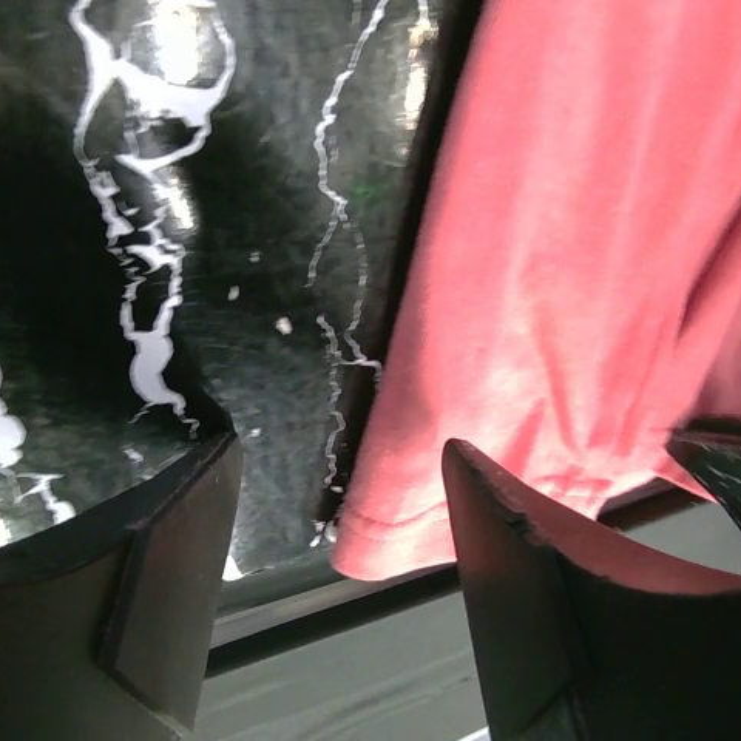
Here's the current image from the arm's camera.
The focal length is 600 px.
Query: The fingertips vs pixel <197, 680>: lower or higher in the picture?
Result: In the picture, the fingertips appear higher than pixel <197, 680>.
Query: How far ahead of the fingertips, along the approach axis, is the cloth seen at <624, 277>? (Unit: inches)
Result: Looks like 2.1 inches.
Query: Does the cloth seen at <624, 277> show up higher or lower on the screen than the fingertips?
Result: In the image, the cloth seen at <624, 277> appears higher than the fingertips.
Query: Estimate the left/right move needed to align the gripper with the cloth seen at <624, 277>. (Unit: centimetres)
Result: Roughly 8.3 centimetres to the right for the cloth seen at <624, 277>.
